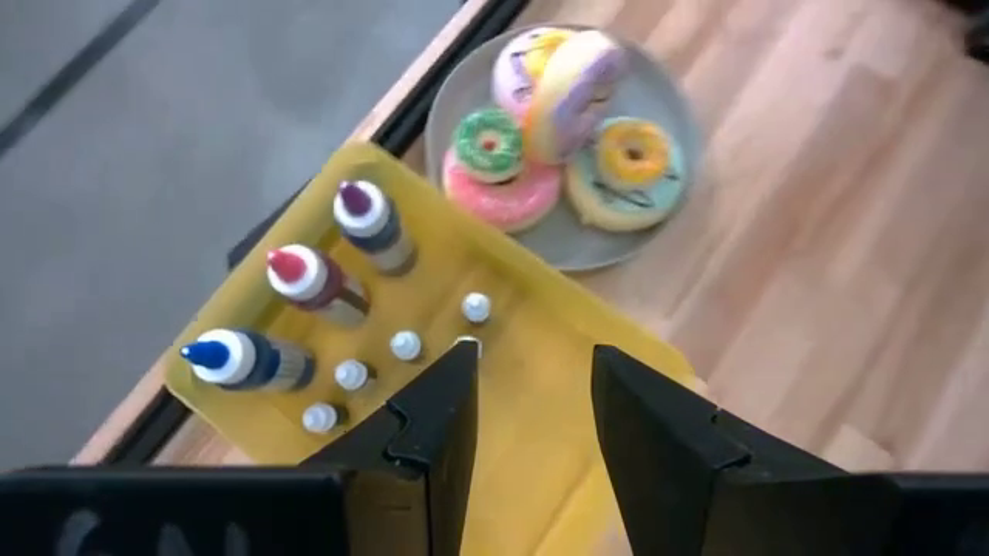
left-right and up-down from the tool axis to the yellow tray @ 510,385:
2mm to the left; 126mm down
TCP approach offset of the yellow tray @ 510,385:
199mm
